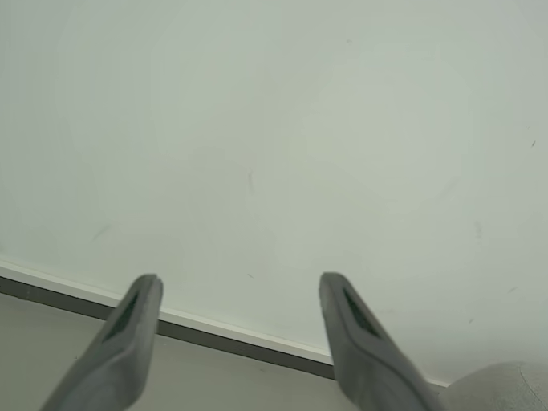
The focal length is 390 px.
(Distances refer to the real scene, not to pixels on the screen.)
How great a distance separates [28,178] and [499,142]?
76.4 centimetres

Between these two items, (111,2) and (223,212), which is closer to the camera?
(111,2)

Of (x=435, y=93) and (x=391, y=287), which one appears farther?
(x=391, y=287)

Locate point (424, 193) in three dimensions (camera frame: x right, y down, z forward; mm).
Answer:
(253, -19, 700)

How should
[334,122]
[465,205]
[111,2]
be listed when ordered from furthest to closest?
1. [465,205]
2. [334,122]
3. [111,2]

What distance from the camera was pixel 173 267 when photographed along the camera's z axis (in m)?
0.701

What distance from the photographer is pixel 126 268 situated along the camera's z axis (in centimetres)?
68.7

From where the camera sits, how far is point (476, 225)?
741mm

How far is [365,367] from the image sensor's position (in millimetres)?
77

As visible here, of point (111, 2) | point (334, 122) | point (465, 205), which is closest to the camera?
point (111, 2)

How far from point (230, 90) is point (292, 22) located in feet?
0.400

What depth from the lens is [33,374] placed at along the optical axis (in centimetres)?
56.7

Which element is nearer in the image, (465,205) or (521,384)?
(521,384)

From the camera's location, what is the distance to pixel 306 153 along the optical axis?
64.5 centimetres

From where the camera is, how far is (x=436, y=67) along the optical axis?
0.618 m

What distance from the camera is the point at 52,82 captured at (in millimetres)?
549

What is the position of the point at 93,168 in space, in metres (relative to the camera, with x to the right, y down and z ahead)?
(-0.288, -0.059, 0.606)

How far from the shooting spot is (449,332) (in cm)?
85.2

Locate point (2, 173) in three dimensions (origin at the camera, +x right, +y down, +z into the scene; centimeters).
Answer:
(-43.5, -5.4, 58.7)

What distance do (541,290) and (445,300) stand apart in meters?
0.201

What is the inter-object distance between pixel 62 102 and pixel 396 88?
1.621 ft

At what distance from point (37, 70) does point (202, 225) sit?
339mm
